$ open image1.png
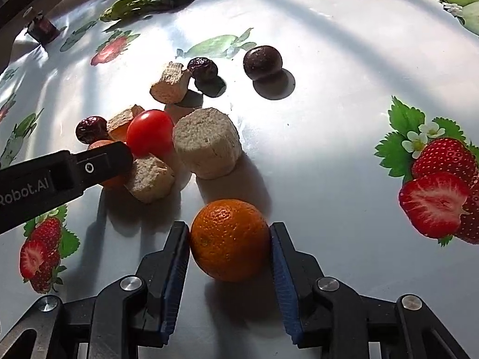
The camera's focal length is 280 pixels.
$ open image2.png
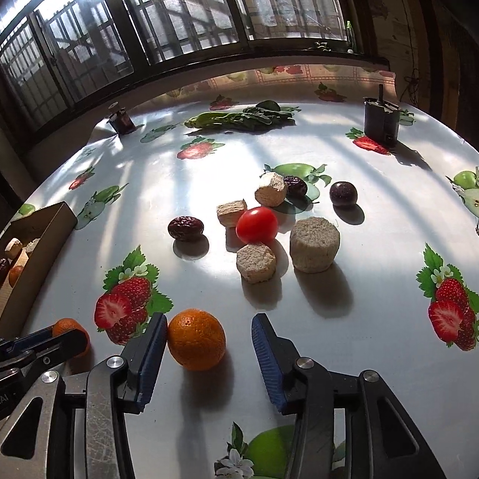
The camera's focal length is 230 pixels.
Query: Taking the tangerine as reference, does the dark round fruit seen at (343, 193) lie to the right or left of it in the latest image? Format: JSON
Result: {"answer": "right"}
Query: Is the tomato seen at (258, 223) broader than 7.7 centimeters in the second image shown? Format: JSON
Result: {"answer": false}
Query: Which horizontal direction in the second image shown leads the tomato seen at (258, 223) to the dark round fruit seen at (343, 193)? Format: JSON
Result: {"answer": "right"}
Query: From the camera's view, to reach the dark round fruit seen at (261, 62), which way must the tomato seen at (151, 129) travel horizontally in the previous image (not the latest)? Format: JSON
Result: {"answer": "right"}
